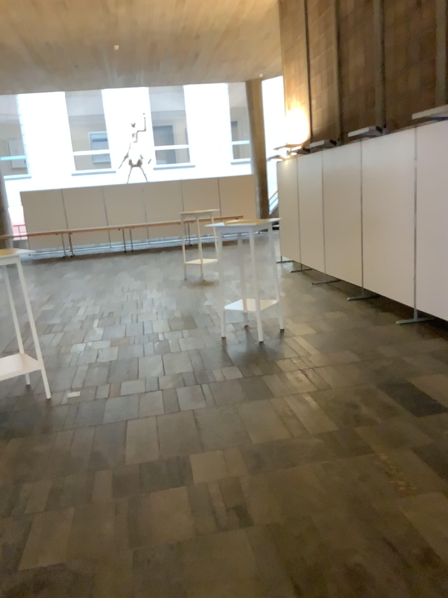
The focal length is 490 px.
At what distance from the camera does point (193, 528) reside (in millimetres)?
2266

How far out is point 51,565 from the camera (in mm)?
2115

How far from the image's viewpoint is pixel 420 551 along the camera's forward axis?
201 cm

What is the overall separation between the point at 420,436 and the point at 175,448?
1.44 metres

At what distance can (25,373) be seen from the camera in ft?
12.9

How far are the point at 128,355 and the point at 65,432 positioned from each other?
1.49 metres

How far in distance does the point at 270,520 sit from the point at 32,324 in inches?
108

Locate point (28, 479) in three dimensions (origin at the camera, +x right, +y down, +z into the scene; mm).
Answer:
(-1112, 1025, 2787)

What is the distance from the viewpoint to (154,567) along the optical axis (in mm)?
2043

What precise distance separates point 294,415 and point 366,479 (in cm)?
81

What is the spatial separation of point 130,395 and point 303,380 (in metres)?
1.35

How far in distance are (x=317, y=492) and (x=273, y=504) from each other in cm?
23

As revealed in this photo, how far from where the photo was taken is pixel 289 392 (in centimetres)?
365

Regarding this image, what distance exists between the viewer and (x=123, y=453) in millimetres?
2975

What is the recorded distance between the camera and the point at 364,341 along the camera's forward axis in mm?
4582

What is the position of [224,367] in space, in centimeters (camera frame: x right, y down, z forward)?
(-1, 60, 430)

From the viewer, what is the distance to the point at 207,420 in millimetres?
3316

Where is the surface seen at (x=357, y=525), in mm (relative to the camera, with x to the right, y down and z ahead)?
(586, 1012, 2189)
